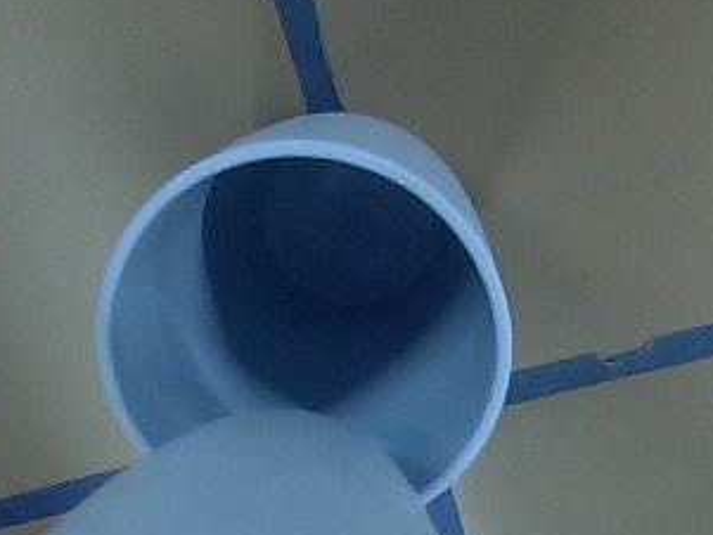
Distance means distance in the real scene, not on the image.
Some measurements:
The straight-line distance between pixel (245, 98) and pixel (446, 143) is 55 millimetres.
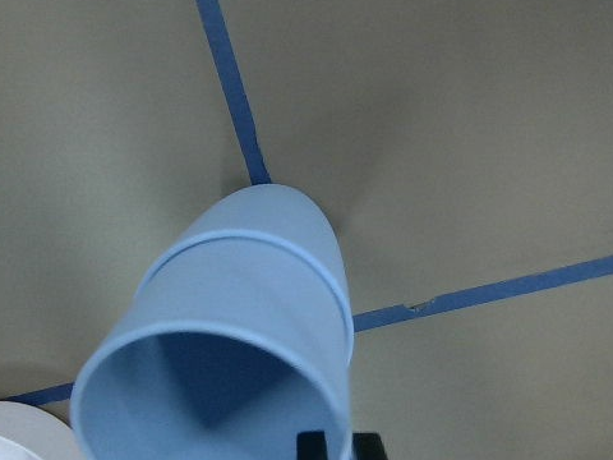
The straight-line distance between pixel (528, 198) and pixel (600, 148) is 39 millimetres.
